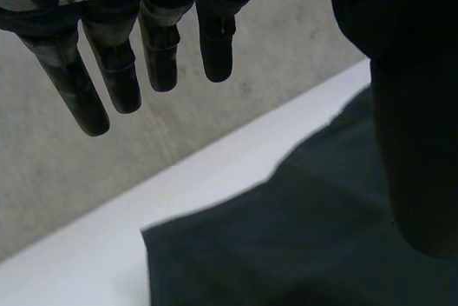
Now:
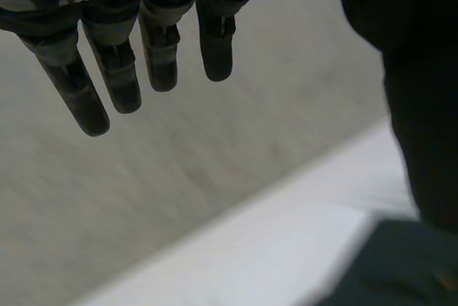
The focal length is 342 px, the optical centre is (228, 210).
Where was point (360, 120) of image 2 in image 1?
[331, 60]
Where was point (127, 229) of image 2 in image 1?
[86, 163]
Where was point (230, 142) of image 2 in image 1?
[196, 74]
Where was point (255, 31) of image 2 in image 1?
out of view
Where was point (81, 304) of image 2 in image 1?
[37, 244]
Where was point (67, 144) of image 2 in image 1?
[13, 63]
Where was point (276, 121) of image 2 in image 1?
[245, 54]
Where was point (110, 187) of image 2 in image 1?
[66, 116]
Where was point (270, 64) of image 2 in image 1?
out of view
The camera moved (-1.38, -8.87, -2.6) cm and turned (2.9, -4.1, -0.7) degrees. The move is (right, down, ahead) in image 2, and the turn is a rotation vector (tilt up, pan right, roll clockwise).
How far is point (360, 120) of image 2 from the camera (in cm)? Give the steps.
Same point in image 1: (331, 60)
Lens distortion: small
Corrected for the turn = (331, 60) rotated by (-2.9, 4.1, 0.7) degrees = (358, 78)
Shift in y = 78 - 120 = -42 px
Pixels from centre = 78 - 210 = -132 px
Depth = (focal length × move down - pixels from centre × move ahead) / shift = (342 × (-8.87) - (-132) × (-2.6)) / (-42) = (-3033.54 - 343.2) / (-42) = -3376.74 / (-42) = 80.4 cm
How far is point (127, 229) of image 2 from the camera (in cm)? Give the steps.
Same point in image 1: (86, 163)
Lens distortion: small
Corrected for the turn = (86, 163) rotated by (-2.9, 4.1, 0.7) degrees = (115, 180)
Shift in y = 180 - 229 = -49 px
Pixels from centre = 180 - 210 = -30 px
Depth = (focal length × move down - pixels from centre × move ahead) / shift = (342 × (-8.87) - (-30) × (-2.6)) / (-49) = (-3033.54 - 78) / (-49) = -3111.54 / (-49) = 63.5 cm
